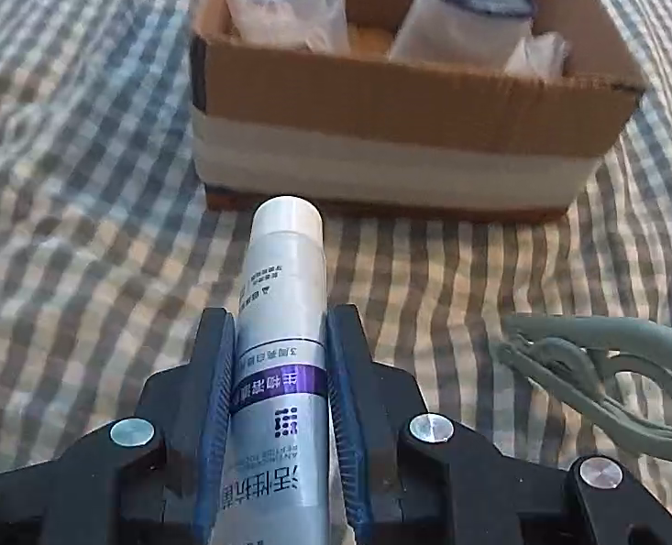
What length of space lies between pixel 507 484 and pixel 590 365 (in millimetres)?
153

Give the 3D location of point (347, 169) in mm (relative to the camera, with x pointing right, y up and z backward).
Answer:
(5, 49, -267)

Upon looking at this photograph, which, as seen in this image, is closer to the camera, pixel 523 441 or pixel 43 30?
pixel 523 441

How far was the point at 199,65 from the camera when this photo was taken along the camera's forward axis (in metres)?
0.217

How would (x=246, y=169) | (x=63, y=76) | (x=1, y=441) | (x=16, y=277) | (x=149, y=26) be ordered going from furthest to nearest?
(x=149, y=26) > (x=63, y=76) > (x=246, y=169) > (x=16, y=277) > (x=1, y=441)

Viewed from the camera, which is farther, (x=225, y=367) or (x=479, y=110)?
(x=479, y=110)

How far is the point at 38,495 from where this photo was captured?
68mm

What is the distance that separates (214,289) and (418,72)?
5.38 inches

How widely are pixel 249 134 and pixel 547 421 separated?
0.189 m

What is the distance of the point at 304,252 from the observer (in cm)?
13.5

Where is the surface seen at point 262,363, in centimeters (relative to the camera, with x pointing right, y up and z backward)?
(-1.4, -1.8, -11.1)

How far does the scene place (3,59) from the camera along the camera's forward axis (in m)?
0.300

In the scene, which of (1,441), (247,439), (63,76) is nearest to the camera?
(247,439)

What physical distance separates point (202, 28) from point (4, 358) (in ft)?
0.547

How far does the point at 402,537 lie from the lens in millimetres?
73

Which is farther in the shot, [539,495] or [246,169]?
[246,169]

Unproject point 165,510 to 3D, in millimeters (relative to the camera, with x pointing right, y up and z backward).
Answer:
(-22, -34, -71)

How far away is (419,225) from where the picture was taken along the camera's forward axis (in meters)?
0.304

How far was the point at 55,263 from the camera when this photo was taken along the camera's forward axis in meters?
0.237

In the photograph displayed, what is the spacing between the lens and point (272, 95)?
22.9cm

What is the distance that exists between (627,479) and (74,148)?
288 mm

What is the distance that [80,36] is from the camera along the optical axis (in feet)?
1.077
